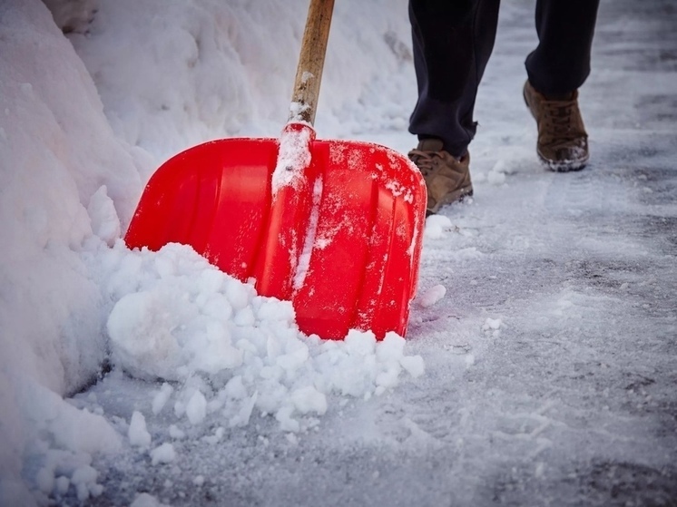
Give your best guess for how wide the brown leather boot at (558, 130) is. Tell me briefly. Around 0.10 m across.
